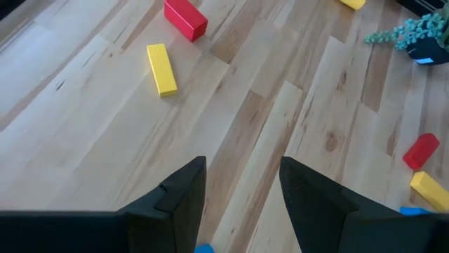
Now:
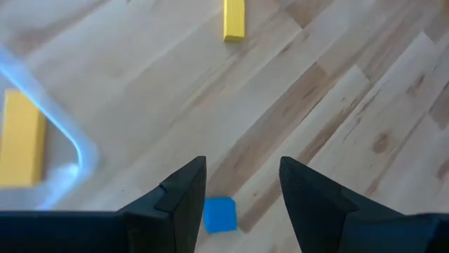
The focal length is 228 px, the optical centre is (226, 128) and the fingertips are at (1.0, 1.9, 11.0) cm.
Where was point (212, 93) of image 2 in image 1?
[163, 148]
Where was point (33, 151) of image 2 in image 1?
out of view
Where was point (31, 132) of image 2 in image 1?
out of view
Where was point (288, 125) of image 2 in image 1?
[244, 152]
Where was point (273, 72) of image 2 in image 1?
[215, 110]
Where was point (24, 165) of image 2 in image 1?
out of view
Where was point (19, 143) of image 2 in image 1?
out of view
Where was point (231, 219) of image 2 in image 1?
out of view
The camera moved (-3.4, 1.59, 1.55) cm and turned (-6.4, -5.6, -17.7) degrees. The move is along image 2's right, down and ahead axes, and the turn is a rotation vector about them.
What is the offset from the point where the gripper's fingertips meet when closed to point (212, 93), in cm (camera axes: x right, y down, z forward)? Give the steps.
Same point in image 1: (163, 148)
Lens distortion: small
Corrected for the turn = (163, 148) rotated by (6.4, 5.6, 17.7) degrees = (187, 106)
Shift in x = 187 - 212 = -25 px
Pixels from centre = 187 - 226 = -39 px
Depth = (focal length * move right - pixels from centre * move ahead) / shift = (228 * (-3.4) - (-39) * 1.55) / (-25) = (-775.2 - (-60.45)) / (-25) = -714.75 / (-25) = 28.6 cm
Right of the camera = (x - centre x) * depth / focal length = (212 - 226) * 28.6 / 228 = -1.8 cm
Down from the camera = (y - centre y) * depth / focal length = (93 - 128) * 28.6 / 228 = -4.4 cm
From the fingertips = (right, down, depth) - fingertips = (-1.8, -4.4, 28.6) - (1.0, 1.9, 11.0) = (-2.8, -6.3, 17.6) cm
Is that point where the fingertips would close? no
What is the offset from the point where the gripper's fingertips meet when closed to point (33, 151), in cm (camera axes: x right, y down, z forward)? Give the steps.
Same point in image 1: out of view, so can't triangulate
Depth ≈ 21.6 cm
Right of the camera ≈ -18.5 cm
Down from the camera ≈ 2.2 cm
From the fingertips = (right, down, depth) - fingertips = (-18.5, 2.2, 21.6) - (1.0, 1.9, 11.0) = (-19.5, 0.3, 10.6) cm
Is that point where the fingertips would close? no
